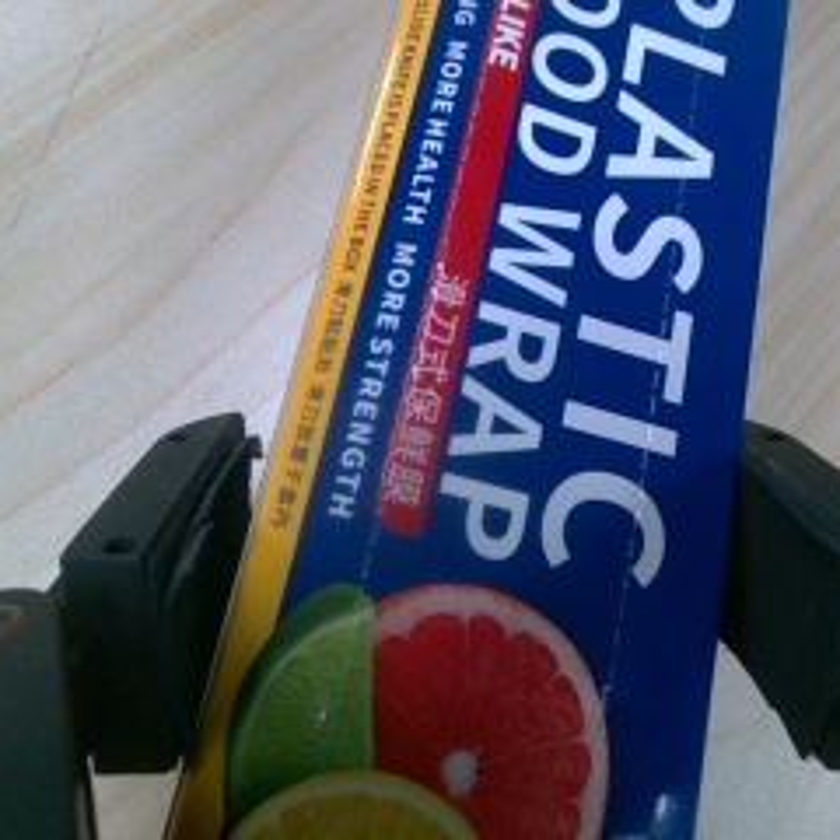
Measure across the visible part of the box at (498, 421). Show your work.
Real span: about 4.6 cm
Opposite edges: (288, 396), (736, 450)
Span in the image = sqrt((736 - 288)^2 + (450 - 396)^2) = 451 px
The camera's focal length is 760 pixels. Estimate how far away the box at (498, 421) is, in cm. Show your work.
Depth = focal length * real span / span in the image = 760 * 4.6 / 451 = 7.8 cm
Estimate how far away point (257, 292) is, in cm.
13.6
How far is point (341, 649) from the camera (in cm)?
7.4
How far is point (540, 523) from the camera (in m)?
0.080
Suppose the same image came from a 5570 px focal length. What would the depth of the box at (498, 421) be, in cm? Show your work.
Depth = focal length * real span / span in the image = 5570 * 4.6 / 451 = 56.8 cm
